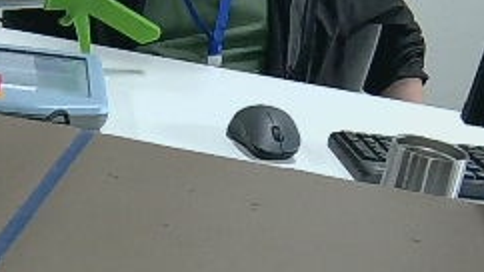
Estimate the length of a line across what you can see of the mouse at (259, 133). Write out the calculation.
Real size ≈ 7.9 cm
Endpoints: (227, 133), (299, 133)
Size in pixels = 299 − 227 = 72 px
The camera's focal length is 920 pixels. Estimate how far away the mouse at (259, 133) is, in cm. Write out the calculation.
Distance = focal length × real size ÷ size in pixels = 920 × 7.9 ÷ 72 = 100.9 cm
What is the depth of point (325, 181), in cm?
63.6
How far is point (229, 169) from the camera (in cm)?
62.5
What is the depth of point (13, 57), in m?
1.076
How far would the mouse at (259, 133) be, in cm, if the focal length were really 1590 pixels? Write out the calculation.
Distance = focal length × real size ÷ size in pixels = 1590 × 7.9 ÷ 72 = 174.5 cm
